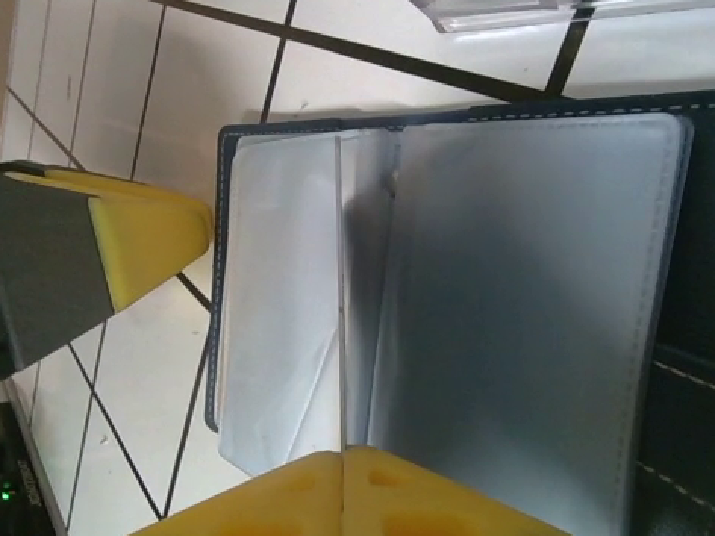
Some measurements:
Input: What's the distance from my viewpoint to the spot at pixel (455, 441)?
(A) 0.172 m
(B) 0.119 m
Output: B
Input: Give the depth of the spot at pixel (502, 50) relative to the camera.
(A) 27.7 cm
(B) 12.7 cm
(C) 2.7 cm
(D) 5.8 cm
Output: B
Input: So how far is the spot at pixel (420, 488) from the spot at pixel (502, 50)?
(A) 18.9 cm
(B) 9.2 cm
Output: B
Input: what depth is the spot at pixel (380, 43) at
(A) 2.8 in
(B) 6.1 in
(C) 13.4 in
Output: B
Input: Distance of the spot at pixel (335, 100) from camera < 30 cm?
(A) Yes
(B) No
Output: A
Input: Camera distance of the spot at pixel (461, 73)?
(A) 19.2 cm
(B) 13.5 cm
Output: B
